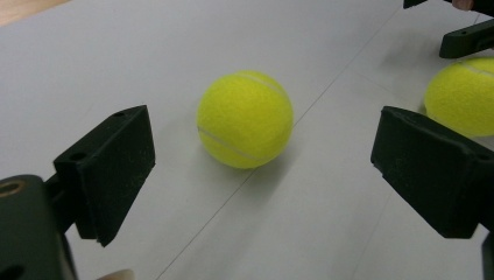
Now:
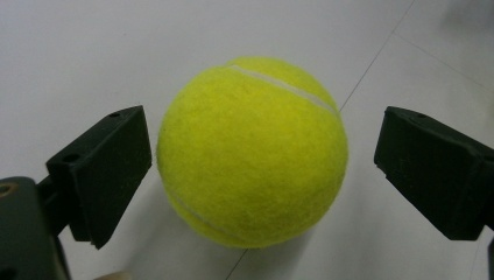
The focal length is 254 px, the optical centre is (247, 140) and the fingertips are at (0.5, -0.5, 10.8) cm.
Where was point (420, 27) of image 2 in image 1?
[366, 64]
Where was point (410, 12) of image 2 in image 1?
[360, 55]
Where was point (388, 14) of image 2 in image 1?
[344, 56]
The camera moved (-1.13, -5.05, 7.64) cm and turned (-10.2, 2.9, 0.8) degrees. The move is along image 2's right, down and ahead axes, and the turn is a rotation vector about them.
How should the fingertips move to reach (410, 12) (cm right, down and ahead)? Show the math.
In image 1: (360, 55)
Lens distortion: small
Corrected for the turn = (360, 55) rotated by (10.2, -2.9, -0.8) degrees = (352, 2)
Parallax in x = 352 - 410 = -58 px
Pixels from centre = 352 - 247 = 105 px
Depth = (focal length · move right - pixels from centre · move ahead) / parallax = (254 · (-1.13) - 105 · 7.64) / (-58) = (-287.02 - 802.2) / (-58) = -1089.22 / (-58) = 18.8 cm
Right of the camera ≈ 12.3 cm
Down from the camera ≈ -9.6 cm
Offset = (right, down, depth) - fingertips = (12.3, -9.6, 18.8) - (0.5, -0.5, 10.8) = (11.8, -9.1, 8.0) cm
Between the fingers? no
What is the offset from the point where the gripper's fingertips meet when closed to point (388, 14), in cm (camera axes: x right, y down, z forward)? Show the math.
In image 1: (344, 56)
Lens distortion: small
Corrected for the turn = (344, 56) rotated by (10.2, -2.9, -0.8) degrees = (335, 3)
Parallax in x = 335 - 388 = -53 px
Pixels from centre = 335 - 247 = 88 px
Depth = (focal length · move right - pixels from centre · move ahead) / parallax = (254 · (-1.13) - 88 · 7.64) / (-53) = (-287.02 - 672.32) / (-53) = -959.34 / (-53) = 18.1 cm
Right of the camera ≈ 10.2 cm
Down from the camera ≈ -9.1 cm
Offset = (right, down, depth) - fingertips = (10.2, -9.1, 18.1) - (0.5, -0.5, 10.8) = (9.7, -8.6, 7.3) cm
Between the fingers? no
